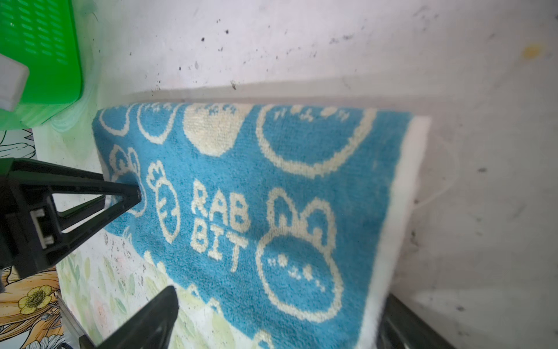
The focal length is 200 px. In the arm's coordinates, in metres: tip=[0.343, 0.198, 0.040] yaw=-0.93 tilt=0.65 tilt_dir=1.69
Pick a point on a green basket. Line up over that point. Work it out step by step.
Green basket: at (41, 34)
Spot straight below the gripper: (287, 278)
Gap right in the picture ≈ -0.294 m
Gap up in the picture ≈ 0.184 m
Picture right, in the arm's axes = (cos(yaw), sin(yaw)) = (cos(-0.93), sin(-0.93)) = (0.598, -0.802)
Picture up, in the arm's axes = (-sin(yaw), cos(yaw)) = (0.802, 0.598)
Move = gap right × picture right + gap up × picture up = -0.294 × (0.598, -0.802) + 0.184 × (0.802, 0.598) = (-0.028, 0.346) m
New position = tip + move = (0.343, 0.198) + (-0.028, 0.346) = (0.315, 0.544) m
Length of the move = √((-0.028)² + 0.346²) = 0.347 m
Lined up to begin with (within 0.02 m)? 0.347 ≥ 0.02, so no
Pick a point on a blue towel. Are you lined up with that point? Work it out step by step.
Blue towel: at (270, 215)
Spot straight below the gripper: (287, 278)
Gap right in the picture ≈ -0.011 m
Gap up in the picture ≈ 0.032 m
Picture right, in the arm's axes = (cos(yaw), sin(yaw)) = (cos(-0.93), sin(-0.93)) = (0.598, -0.802)
Picture up, in the arm's axes = (-sin(yaw), cos(yaw)) = (0.802, 0.598)
Move = gap right × picture right + gap up × picture up = -0.011 × (0.598, -0.802) + 0.032 × (0.802, 0.598) = (0.019, 0.028) m
New position = tip + move = (0.343, 0.198) + (0.019, 0.028) = (0.362, 0.226) m
Length of the move = √(0.019² + 0.028²) = 0.034 m
Lined up (within 0.02 m)? 0.034 ≥ 0.02, so no
